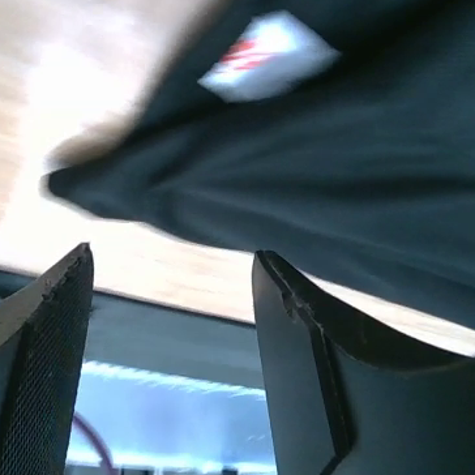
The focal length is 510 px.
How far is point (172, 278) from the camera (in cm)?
27.6
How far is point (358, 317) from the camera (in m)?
0.092
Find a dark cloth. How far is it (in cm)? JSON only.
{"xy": [426, 175], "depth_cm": 19.1}
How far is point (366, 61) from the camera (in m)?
0.148
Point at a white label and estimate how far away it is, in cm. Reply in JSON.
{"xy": [278, 54], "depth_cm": 15.0}
